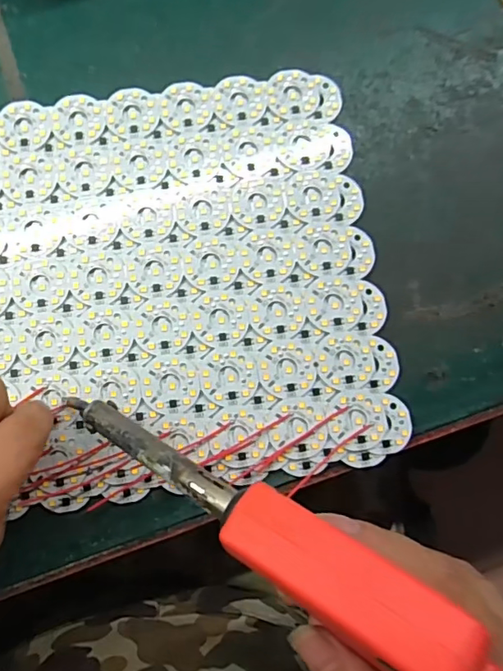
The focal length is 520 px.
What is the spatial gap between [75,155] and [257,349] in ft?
0.480

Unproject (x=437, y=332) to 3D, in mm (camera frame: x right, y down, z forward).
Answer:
(95, -2, 309)

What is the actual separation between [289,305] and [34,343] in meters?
0.136

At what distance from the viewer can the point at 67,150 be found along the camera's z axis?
277mm

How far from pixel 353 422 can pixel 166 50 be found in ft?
0.775

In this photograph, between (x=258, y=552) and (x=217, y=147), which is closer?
(x=258, y=552)

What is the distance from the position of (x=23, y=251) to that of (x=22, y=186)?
0.122ft

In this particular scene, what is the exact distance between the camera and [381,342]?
298 millimetres

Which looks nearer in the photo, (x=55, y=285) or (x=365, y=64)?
(x=55, y=285)

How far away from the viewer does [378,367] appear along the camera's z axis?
294 millimetres

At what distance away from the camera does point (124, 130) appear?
11.24 inches

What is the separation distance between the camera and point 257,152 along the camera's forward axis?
11.79 inches

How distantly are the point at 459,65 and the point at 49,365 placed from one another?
296 millimetres

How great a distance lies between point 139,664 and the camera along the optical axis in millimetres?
284

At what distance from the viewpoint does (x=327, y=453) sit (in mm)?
279

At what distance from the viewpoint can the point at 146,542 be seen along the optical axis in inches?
10.19

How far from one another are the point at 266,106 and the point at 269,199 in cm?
5.6

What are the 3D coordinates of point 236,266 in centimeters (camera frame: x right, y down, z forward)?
(-1.1, -3.7, 28.6)

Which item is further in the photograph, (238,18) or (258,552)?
(238,18)

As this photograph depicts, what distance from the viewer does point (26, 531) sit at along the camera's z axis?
24.5 centimetres

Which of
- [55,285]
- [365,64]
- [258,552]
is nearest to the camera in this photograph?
[258,552]

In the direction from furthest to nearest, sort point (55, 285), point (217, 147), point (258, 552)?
point (217, 147) > point (55, 285) > point (258, 552)

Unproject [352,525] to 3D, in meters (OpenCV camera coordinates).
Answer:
(0.035, 0.072, 0.210)
